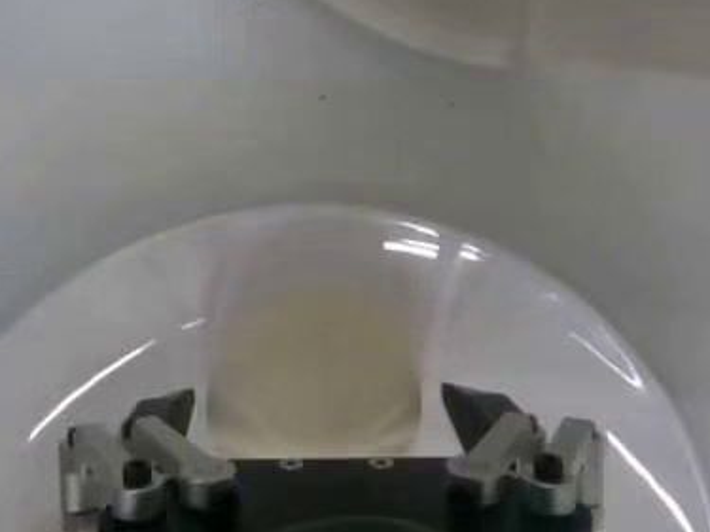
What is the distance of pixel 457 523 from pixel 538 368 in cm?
11.5

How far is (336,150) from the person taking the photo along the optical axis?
0.798 ft

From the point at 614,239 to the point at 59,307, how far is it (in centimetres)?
21.5

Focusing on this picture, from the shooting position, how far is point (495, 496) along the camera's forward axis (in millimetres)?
153

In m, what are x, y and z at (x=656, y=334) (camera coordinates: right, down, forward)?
(0.122, 0.028, 0.268)

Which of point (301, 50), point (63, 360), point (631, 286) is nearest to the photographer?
point (63, 360)

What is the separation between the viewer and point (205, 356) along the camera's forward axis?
23.1cm

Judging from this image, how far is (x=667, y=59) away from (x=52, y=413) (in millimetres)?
275

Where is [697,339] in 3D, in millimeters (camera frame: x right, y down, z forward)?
(139, 30, 271)

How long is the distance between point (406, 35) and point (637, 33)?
0.094 metres

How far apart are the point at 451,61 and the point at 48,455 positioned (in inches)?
8.42

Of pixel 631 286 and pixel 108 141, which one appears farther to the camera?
pixel 631 286

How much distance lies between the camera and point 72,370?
21.9 centimetres

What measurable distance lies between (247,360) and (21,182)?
10.8 cm

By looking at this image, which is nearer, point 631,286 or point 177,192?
point 177,192

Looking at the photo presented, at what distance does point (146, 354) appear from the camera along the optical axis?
0.744 ft

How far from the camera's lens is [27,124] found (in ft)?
0.733

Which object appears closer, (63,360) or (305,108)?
(63,360)

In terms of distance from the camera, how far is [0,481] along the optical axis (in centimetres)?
21.7

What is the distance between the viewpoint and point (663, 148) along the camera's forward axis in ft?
0.866

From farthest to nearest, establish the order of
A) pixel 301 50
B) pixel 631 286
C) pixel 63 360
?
pixel 631 286 > pixel 301 50 > pixel 63 360

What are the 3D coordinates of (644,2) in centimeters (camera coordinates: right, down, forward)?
(11.5, -10.5, 25.9)

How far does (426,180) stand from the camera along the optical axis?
9.82 inches
